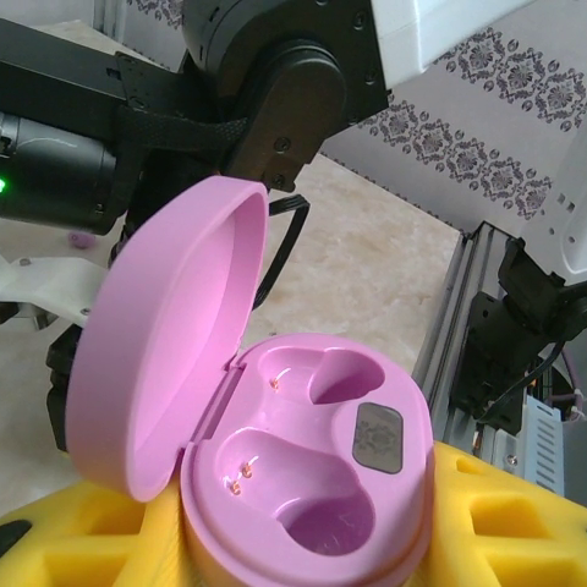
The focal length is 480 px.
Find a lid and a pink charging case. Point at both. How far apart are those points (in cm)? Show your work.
Lid: at (133, 335), depth ≈ 5.2 cm
Pink charging case: at (296, 440), depth ≈ 8.0 cm
Difference across the image ≈ 2.6 cm
Depth difference = 8.0 − 5.2 = 2.8 cm
Distance = √(difference across the image² + depth difference²) = √(2.6² + 2.8²) = 3.8 cm
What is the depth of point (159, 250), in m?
0.059
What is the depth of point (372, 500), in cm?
7.0
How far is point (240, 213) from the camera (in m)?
0.090
